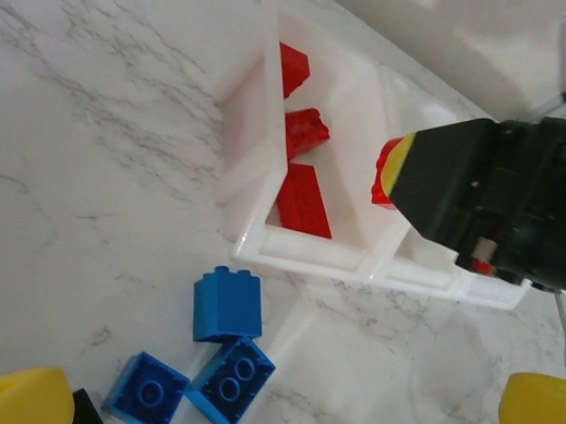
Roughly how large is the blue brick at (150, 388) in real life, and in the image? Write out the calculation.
True size: about 3.3 cm
Edges: (130, 423), (165, 364)
Size in the image = sqrt((165 - 130)^2 + (423 - 364)^2) = 69 px
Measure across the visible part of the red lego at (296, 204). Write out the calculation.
True size: about 3.5 cm
Edges: (278, 209), (320, 198)
Size in the image = sqrt((320 - 278)^2 + (209 - 198)^2) = 43 px
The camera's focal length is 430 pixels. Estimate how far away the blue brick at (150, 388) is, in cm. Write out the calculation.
Depth = focal length * true size / size in the image = 430 * 3.3 / 69 = 20.6 cm
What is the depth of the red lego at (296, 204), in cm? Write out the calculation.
Depth = focal length * true size / size in the image = 430 * 3.5 / 43 = 35.0 cm
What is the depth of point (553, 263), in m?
0.17
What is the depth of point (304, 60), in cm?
31.7
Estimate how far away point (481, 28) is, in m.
0.58
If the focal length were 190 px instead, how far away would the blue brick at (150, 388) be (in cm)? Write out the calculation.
Depth = focal length * true size / size in the image = 190 * 3.3 / 69 = 9.1 cm
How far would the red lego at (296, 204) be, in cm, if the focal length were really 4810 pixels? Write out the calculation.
Depth = focal length * true size / size in the image = 4810 * 3.5 / 43 = 391.5 cm
